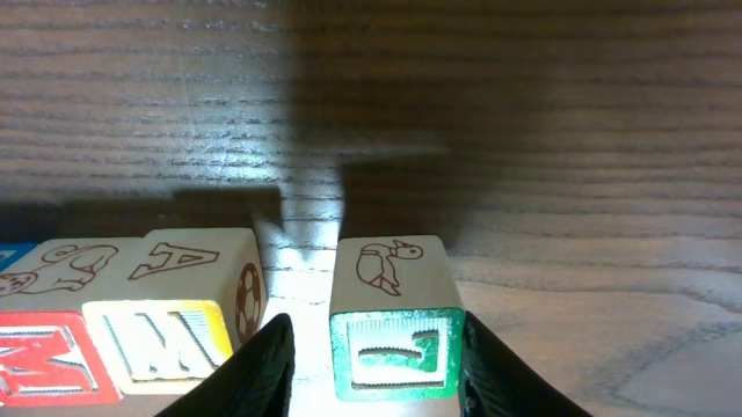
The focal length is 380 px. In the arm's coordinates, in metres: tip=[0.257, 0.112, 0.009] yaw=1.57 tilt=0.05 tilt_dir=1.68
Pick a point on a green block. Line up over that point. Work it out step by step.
Green block: at (395, 319)
Where the gripper would land: (366, 344)
Gap right in the image ≈ 0.006 m
Gap up in the image ≈ 0.015 m
Image right, in the arm's axes = (cos(yaw), sin(yaw)) = (cos(1.57), sin(1.57)) = (0.001, 1.000)
Image up, in the arm's axes = (-sin(yaw), cos(yaw)) = (-1.000, 0.001)
Move = gap right * image right + gap up * image up = 0.006 * (0.001, 1.000) + 0.015 * (-1.000, 0.001) = (-0.015, 0.006) m
Target = tip + move = (0.257, 0.112) + (-0.015, 0.006) = (0.242, 0.118) m
Length of the move = sqrt((-0.015)^2 + 0.006^2) = 0.016 m
Already lined up (within 0.02 m)? 0.016 < 0.02, so yes
